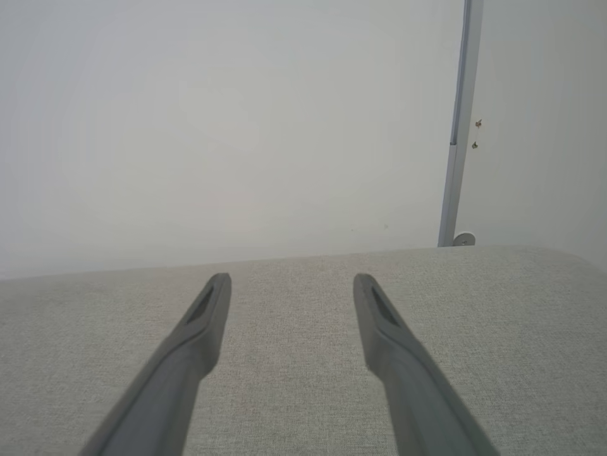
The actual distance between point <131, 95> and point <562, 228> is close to 842 mm.
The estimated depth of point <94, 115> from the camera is 501 mm.
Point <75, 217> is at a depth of 583 mm.
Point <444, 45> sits 474 mm from the camera.
